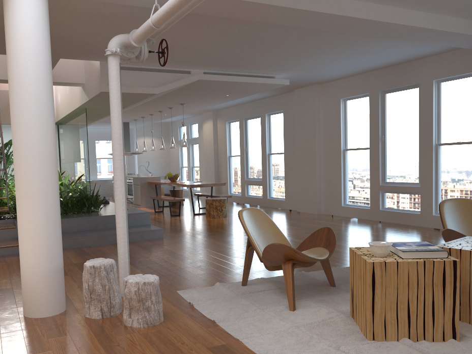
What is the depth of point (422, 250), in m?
2.97
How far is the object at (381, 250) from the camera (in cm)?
296.8
